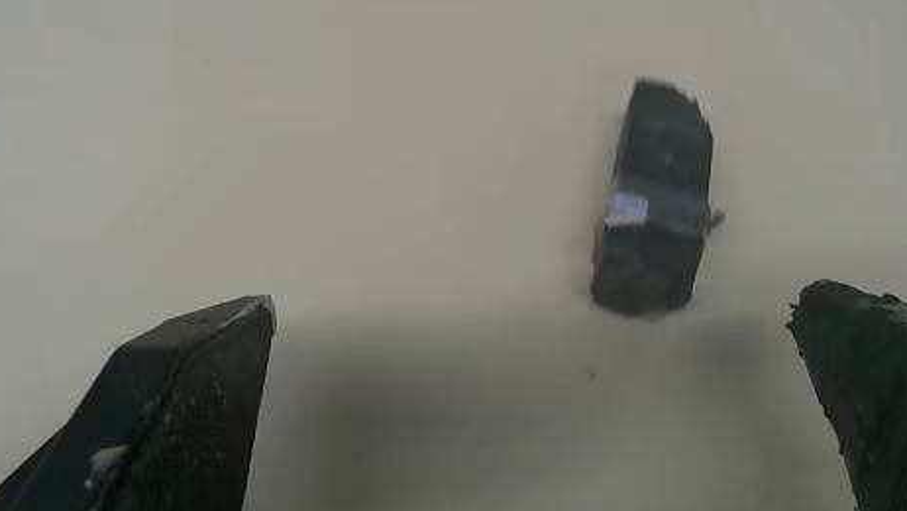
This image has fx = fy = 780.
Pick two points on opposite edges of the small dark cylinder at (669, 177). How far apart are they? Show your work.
Physical span ≈ 4.1 cm
Edges: (638, 316), (688, 95)
Apparent span = √((688 - 638)² + (316 - 95)²) = 227 px
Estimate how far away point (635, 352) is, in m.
0.129
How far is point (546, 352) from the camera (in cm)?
12.9
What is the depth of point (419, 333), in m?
0.128
